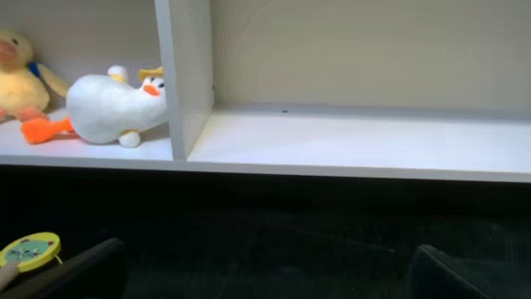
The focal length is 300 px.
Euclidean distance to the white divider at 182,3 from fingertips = 0.279 m
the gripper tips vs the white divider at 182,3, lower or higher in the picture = lower
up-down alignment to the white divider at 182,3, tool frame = up 0.067 m
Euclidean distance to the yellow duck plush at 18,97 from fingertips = 0.447 m
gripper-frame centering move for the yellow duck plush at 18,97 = left 0.332 m / down 0.042 m
